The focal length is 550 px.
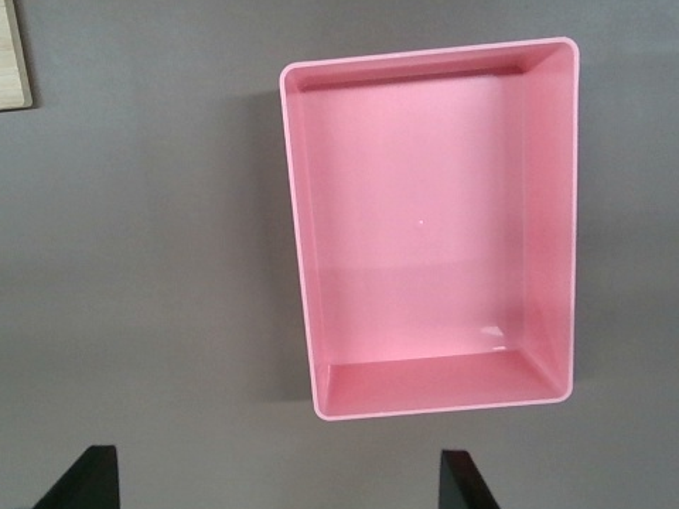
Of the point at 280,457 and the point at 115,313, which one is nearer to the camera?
the point at 115,313

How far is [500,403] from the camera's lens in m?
0.52

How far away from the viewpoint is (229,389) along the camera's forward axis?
2.015ft

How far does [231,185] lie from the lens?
563mm

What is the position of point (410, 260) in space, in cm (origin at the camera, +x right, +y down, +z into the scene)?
(7.5, 0.7, 58.4)

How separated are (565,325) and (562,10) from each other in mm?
301

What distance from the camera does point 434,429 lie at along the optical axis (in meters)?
0.63

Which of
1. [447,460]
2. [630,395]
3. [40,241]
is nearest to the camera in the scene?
[447,460]

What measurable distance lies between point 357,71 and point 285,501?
0.49m

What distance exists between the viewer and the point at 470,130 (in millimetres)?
555

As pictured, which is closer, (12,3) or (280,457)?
(12,3)

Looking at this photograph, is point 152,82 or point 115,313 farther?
point 115,313

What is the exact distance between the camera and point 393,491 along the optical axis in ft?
2.13

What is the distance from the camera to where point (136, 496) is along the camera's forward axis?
0.64 metres

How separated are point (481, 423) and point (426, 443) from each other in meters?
0.07

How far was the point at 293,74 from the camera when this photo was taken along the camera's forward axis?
46.3 centimetres

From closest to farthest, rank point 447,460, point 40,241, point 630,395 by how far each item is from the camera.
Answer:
point 447,460, point 40,241, point 630,395

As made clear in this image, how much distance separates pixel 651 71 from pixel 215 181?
0.45 meters

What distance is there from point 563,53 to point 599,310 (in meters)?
0.28

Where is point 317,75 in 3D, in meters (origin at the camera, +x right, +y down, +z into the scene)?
(-0.020, -0.158, 0.485)

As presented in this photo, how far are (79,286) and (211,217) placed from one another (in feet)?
0.54

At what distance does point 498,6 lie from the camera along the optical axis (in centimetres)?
52.9

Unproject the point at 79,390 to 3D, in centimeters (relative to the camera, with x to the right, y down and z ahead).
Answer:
(-29.7, 15.6, 61.0)
